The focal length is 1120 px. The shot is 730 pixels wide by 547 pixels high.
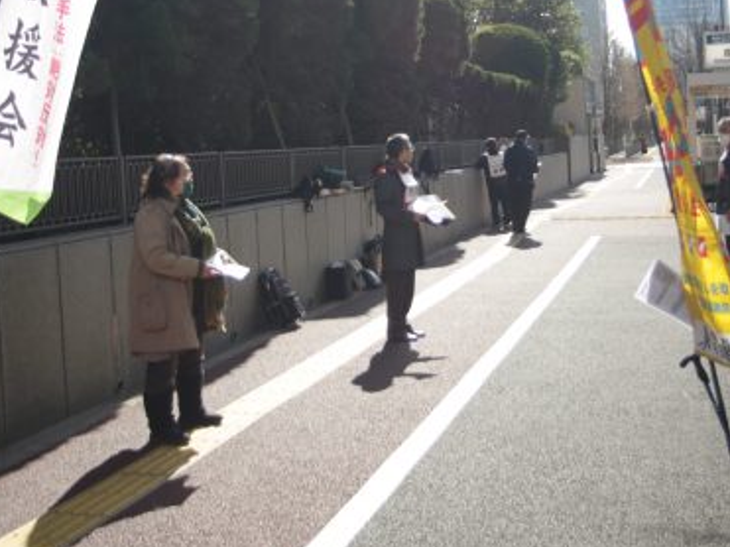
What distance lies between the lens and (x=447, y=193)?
21802 millimetres

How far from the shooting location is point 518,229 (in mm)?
20914

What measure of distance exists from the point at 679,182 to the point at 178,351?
3730 mm

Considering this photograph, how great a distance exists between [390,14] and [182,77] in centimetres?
949

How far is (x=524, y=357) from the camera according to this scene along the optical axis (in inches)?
375

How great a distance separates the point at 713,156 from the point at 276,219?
2413cm

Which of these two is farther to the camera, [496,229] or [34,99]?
[496,229]

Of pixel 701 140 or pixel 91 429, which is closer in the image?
pixel 91 429

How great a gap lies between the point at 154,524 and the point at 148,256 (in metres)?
1.84

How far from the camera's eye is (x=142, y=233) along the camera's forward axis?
6951 mm

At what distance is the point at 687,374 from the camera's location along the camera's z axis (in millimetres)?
8547

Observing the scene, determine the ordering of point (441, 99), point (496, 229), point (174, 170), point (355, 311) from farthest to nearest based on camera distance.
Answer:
point (441, 99) > point (496, 229) > point (355, 311) > point (174, 170)

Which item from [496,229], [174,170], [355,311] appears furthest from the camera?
[496,229]

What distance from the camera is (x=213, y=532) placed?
5509 mm

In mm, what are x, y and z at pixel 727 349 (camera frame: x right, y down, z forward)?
(1434, 293, 4431)

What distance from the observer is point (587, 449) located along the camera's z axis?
6.58 metres

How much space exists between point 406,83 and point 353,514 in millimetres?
17165

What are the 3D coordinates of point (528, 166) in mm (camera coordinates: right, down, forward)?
(3147, -2080, 21310)

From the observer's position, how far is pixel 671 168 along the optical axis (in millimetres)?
4500

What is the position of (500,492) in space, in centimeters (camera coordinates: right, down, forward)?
(70, 110, 586)

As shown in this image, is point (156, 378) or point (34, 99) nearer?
point (34, 99)

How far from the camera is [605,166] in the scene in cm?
5685

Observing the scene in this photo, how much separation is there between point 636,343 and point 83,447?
487 centimetres
